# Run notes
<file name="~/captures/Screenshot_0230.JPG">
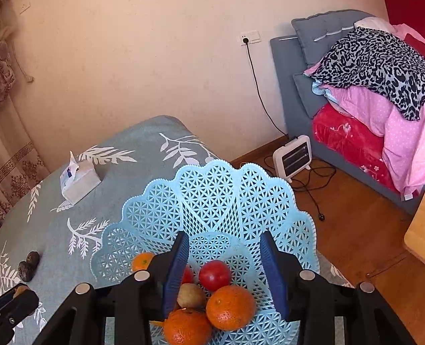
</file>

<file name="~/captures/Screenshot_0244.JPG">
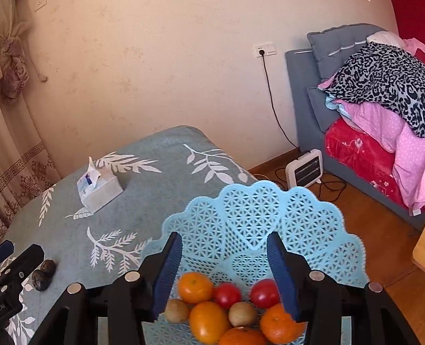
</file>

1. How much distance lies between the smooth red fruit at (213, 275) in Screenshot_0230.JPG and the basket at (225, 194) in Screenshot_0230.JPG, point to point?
9.2 centimetres.
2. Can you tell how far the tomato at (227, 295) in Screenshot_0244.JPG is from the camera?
16.4 centimetres.
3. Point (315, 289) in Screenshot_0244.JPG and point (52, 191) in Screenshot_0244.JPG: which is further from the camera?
Point (52, 191) in Screenshot_0244.JPG.
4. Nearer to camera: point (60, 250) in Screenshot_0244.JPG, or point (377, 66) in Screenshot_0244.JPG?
Point (60, 250) in Screenshot_0244.JPG.
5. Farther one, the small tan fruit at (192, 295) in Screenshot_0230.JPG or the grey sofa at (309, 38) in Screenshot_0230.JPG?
The grey sofa.
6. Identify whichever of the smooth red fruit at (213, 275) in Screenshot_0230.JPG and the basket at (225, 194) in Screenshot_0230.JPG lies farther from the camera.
The basket.
